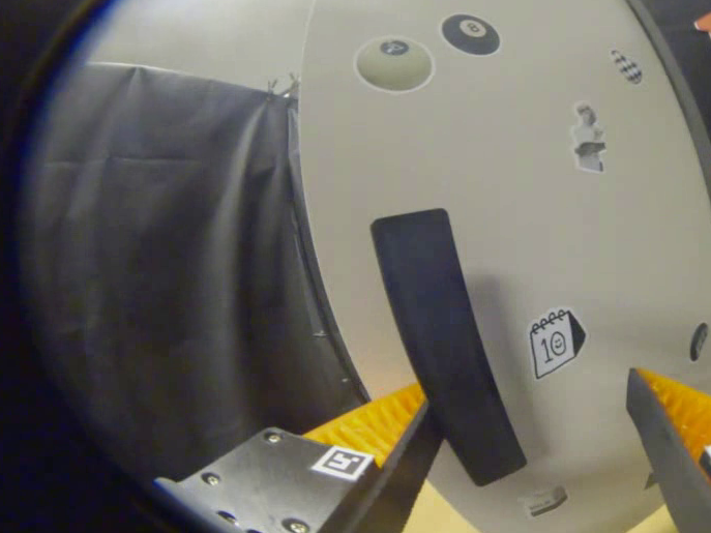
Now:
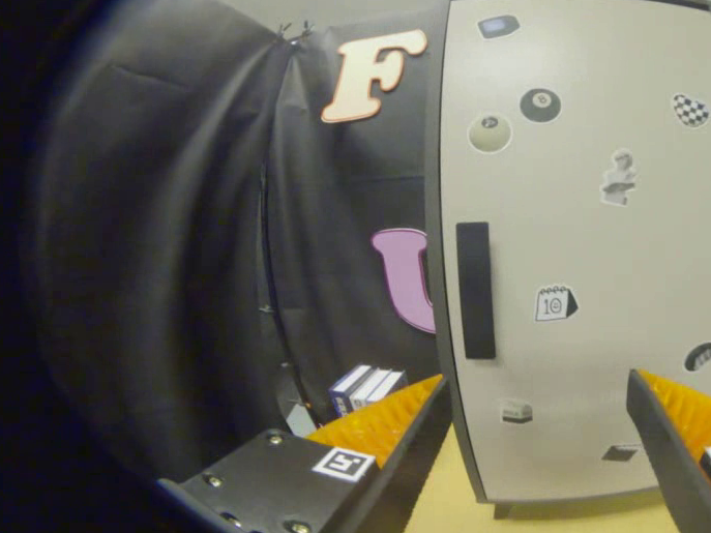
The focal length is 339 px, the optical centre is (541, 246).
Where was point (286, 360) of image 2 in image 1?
[345, 376]
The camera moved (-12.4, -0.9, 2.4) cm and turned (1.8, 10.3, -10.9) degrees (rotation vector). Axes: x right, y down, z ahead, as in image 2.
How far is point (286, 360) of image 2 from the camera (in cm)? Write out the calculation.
Same point in image 1: (345, 376)
Lens distortion: too large to triangulate
Depth by eye ≈ 69.5 cm
